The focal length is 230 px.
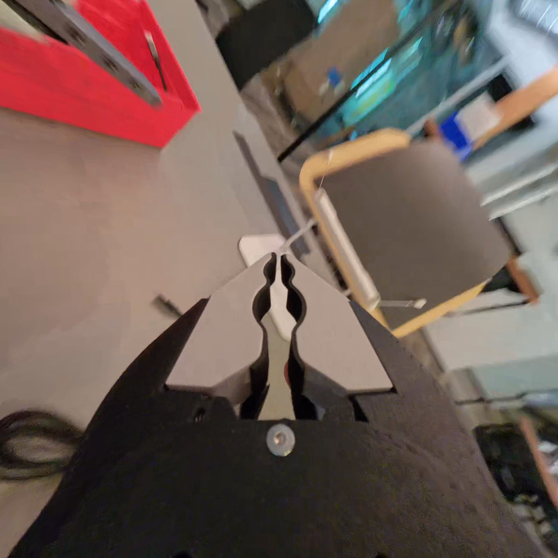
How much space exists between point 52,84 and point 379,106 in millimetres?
5599

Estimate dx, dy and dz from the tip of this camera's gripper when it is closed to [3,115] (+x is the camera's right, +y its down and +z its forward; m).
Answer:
(-0.301, -0.164, 0.103)

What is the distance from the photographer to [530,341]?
11.492 ft

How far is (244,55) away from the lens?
3.332 feet

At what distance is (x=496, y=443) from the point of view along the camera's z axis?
223.2cm

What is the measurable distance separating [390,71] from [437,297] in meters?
5.461

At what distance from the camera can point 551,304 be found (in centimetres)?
332.0

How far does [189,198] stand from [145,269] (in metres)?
0.171

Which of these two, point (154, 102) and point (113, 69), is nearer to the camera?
point (113, 69)

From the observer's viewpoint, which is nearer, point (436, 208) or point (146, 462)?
point (146, 462)

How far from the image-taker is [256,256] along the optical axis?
479mm

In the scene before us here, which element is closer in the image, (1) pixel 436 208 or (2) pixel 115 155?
(2) pixel 115 155

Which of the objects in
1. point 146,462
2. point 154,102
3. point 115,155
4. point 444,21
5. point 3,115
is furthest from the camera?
point 444,21

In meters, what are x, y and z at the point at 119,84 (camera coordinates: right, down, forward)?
(-0.188, -0.230, 0.276)

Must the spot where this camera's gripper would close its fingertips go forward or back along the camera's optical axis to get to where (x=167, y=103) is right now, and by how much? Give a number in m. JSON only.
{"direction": "forward", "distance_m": 0.172}

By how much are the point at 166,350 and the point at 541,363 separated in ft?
18.907

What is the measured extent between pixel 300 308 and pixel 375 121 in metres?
5.711

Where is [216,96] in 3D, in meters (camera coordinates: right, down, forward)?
(-0.175, -0.509, 0.651)

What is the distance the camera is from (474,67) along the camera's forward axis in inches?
138.36

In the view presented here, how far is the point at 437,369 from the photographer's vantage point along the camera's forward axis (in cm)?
389.5

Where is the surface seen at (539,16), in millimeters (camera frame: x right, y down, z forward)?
(2545, -2562, 2287)

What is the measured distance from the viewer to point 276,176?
725 mm

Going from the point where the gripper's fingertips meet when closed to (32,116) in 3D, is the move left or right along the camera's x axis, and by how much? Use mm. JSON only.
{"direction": "left", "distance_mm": 291}

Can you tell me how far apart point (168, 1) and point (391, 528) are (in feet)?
3.718

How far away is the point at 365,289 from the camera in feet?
1.184

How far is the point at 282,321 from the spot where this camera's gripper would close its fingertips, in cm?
31.5

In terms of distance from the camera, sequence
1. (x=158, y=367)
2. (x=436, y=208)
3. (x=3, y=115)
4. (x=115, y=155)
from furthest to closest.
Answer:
(x=436, y=208), (x=115, y=155), (x=3, y=115), (x=158, y=367)
